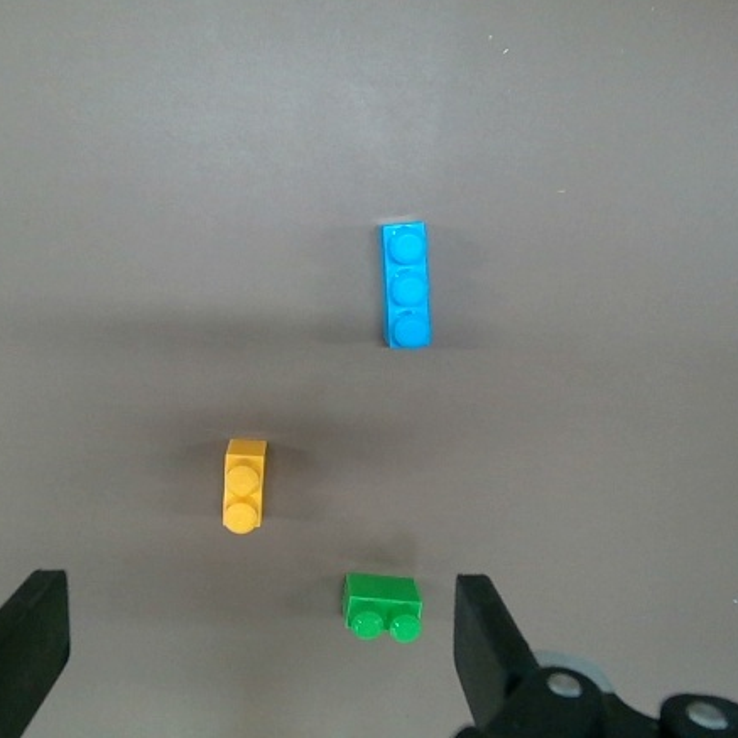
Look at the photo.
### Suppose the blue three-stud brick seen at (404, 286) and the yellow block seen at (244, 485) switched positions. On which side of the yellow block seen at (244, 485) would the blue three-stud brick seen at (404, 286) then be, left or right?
left

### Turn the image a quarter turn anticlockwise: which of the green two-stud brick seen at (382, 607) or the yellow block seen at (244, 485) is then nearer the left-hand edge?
the yellow block

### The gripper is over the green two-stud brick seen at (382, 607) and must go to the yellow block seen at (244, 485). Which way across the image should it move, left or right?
left

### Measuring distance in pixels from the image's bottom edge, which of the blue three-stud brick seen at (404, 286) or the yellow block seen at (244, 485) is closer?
the yellow block

